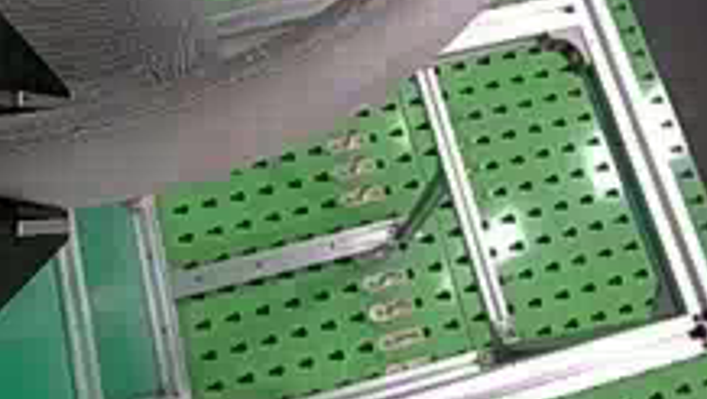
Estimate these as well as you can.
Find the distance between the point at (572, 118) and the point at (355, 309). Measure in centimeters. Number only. 53.2
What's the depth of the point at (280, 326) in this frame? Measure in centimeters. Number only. 116.6
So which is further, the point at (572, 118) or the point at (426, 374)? point at (572, 118)
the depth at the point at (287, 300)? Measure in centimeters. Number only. 117.7
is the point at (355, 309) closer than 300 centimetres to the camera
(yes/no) yes
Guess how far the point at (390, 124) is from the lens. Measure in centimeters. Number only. 126.3
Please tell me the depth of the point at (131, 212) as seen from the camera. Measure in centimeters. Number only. 114.8
